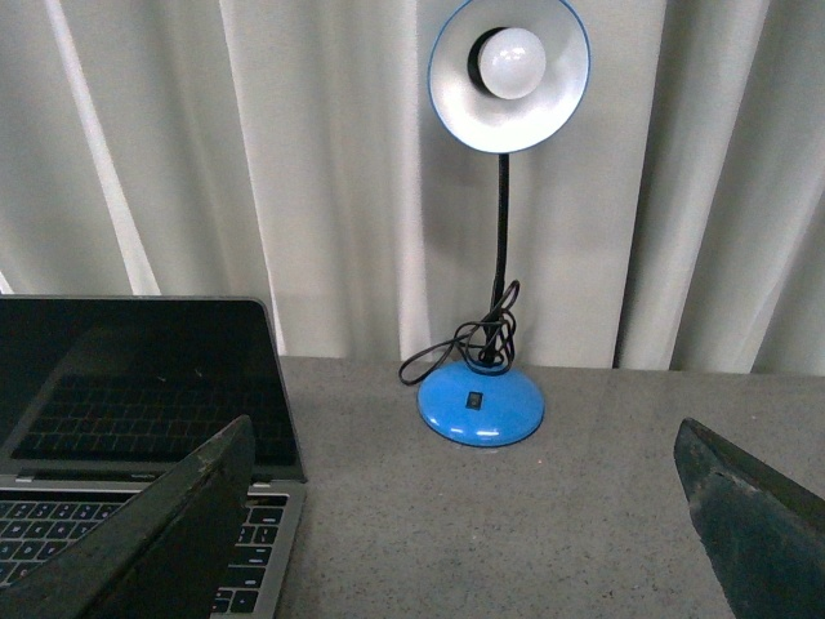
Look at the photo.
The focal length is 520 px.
Does nudging the blue desk lamp near (484,401) toward the left edge of the picture mean closing in on the laptop near (130,413) sideways?
Yes.

The laptop near (130,413) lands on which side, right or left, if the image is flipped side-to-side?
Right.

